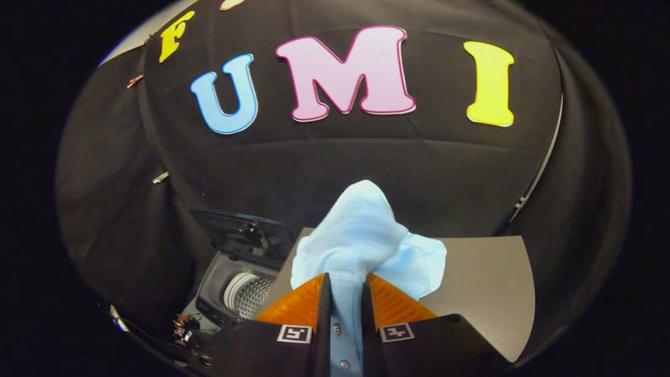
<question>how far is it the surface at [195, 136] to the small washing machine at [238, 287]
Reply in plain English.</question>
<answer>It comes to 28.7 inches.</answer>
<question>what is distance of the small washing machine at [238, 287] to the camera
Reply in plain English.</question>
<answer>Estimated at 22.7 inches.</answer>
<question>Give me the difference in range between the surface at [187, 193] and the surface at [401, 144], the first being farther. Reply in plain English.</question>
<answer>by 15.3 inches</answer>
<question>Which is closer to the camera if you compare the surface at [322, 124] and the light blue buttoned shirt at [366, 239]? Reply in plain English.</question>
<answer>It's the light blue buttoned shirt at [366, 239].</answer>
<question>Tell me which of the surface at [230, 276] and the surface at [195, 136] sits nearer to the lens. Reply in plain English.</question>
<answer>I'd say the surface at [230, 276].</answer>
<question>is the camera less than 30 inches away from the surface at [474, 89]</question>
<answer>Yes.</answer>
